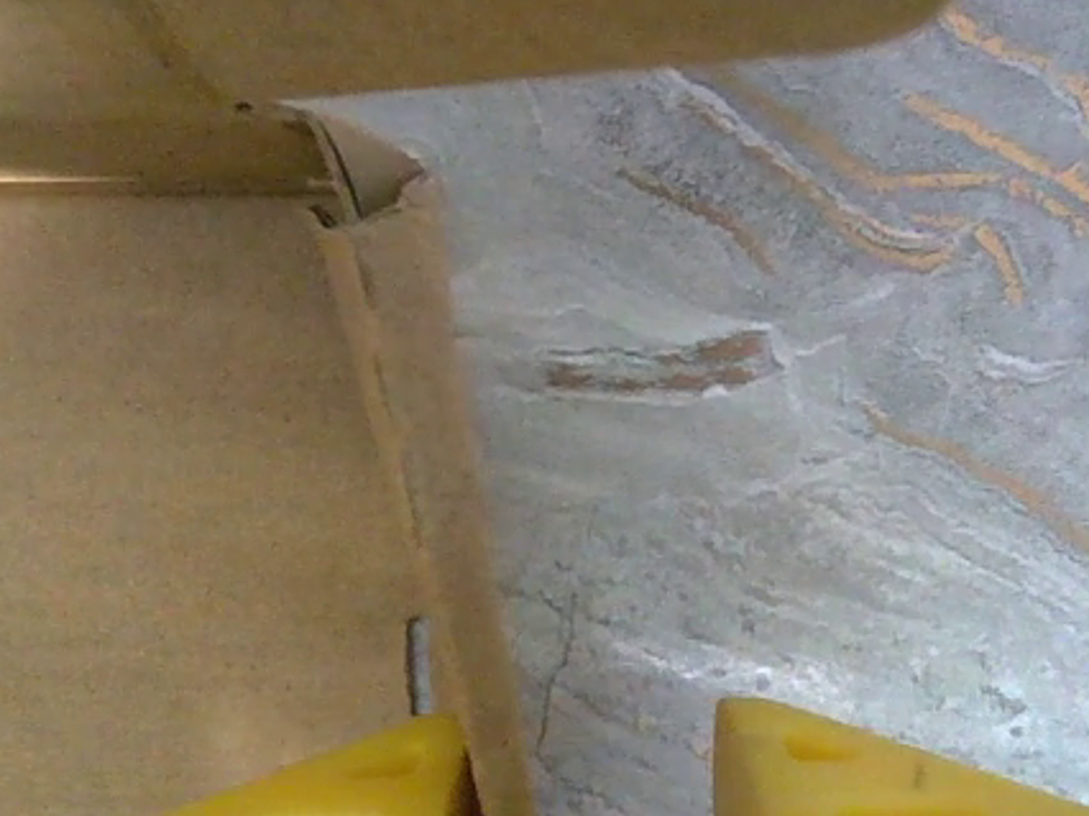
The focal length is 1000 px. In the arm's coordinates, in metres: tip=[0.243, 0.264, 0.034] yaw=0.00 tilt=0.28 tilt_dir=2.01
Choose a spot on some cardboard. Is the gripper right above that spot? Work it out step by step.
Cardboard: at (118, 535)
Going straight down, the gripper lands at: (628, 652)
Error right in the image ≈ -0.058 m
Error up in the image ≈ 0.014 m
Image right, in the arm's axes = (cos(yaw), sin(yaw)) = (cos(0.00), sin(0.00)) = (1.000, 0.000)
Image up, in the arm's axes = (-sin(yaw), cos(yaw)) = (0.000, 1.000)
Move = error right × image right + error up × image up = -0.058 × (1.000, 0.000) + 0.014 × (0.000, 1.000) = (-0.058, 0.014) m
Target = tip + move = (0.243, 0.264) + (-0.058, 0.014) = (0.185, 0.278) m
Distance to move = √((-0.058)² + 0.014²) = 0.060 m
Lined up (within 0.02 m)? 0.060 ≥ 0.02, so no
